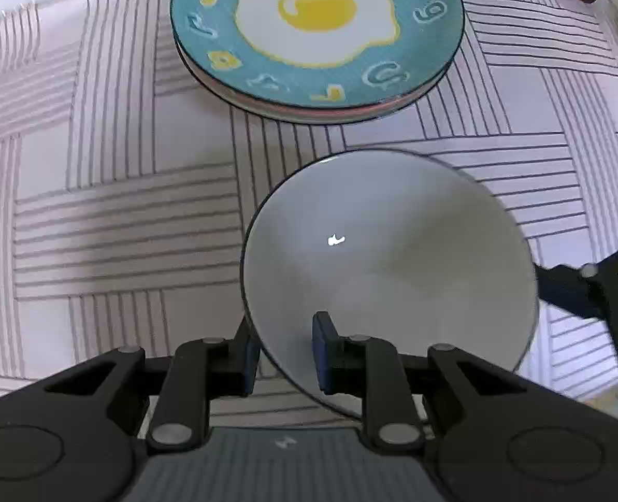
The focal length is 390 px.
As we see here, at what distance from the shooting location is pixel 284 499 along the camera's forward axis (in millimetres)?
48

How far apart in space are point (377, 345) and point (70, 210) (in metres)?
0.233

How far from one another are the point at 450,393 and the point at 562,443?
0.029 meters

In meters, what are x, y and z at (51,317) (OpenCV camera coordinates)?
(-0.178, 0.049, 0.222)

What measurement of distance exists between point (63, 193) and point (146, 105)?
87 millimetres

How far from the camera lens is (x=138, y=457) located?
54 mm

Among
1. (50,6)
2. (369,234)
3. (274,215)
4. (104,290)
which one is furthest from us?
(50,6)

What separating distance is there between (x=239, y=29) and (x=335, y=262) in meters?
0.172

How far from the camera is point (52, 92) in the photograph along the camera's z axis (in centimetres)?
24.1

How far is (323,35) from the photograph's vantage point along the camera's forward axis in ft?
0.737

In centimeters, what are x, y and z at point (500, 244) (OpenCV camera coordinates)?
(8.1, -0.2, 14.9)

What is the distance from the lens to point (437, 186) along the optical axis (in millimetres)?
161

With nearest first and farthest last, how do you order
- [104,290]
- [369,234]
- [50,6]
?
[369,234]
[104,290]
[50,6]

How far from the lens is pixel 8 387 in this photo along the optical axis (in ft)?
0.704

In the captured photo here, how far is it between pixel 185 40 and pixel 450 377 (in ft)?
0.722

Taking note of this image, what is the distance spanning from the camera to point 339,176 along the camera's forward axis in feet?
0.510

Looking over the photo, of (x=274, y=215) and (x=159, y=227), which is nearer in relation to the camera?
(x=274, y=215)

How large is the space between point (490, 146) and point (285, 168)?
14.3 centimetres

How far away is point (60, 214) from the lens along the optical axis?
229 mm

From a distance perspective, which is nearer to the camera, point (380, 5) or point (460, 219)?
point (460, 219)

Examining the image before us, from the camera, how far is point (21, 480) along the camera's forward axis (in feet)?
0.132

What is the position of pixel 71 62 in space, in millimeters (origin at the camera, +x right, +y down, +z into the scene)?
(-194, -154, 244)

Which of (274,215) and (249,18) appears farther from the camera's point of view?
(249,18)
